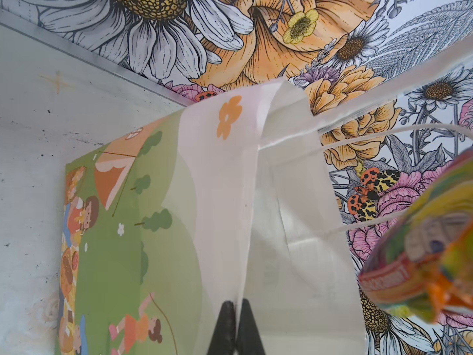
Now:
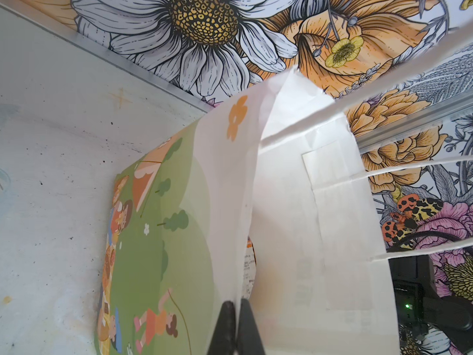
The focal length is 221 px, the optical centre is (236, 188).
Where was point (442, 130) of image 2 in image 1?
[397, 104]
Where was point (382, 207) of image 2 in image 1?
[346, 182]
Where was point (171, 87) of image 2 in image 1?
[121, 70]
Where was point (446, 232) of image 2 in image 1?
[404, 199]
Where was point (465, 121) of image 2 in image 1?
[416, 94]
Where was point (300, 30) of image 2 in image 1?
[254, 2]
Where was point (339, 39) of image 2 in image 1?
[295, 12]
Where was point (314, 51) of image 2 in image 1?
[270, 26]
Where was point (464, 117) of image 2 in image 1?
[415, 91]
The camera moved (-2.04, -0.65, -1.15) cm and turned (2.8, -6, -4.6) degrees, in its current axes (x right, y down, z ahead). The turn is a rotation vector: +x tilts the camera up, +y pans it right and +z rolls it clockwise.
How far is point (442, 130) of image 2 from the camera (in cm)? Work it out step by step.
Match in image 1: (397, 104)
Lens distortion: small, but non-square pixels can throw off triangulation
Depth ~ 56.1 cm
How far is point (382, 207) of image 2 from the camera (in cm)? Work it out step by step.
Match in image 1: (346, 182)
Lens distortion: small
With the camera's turn undone = (346, 182) rotated by (-2.8, 6, 4.6) degrees = (376, 203)
Parallax in x = 376 - 382 = -6 px, too small to triangulate
Depth ~ 63.2 cm
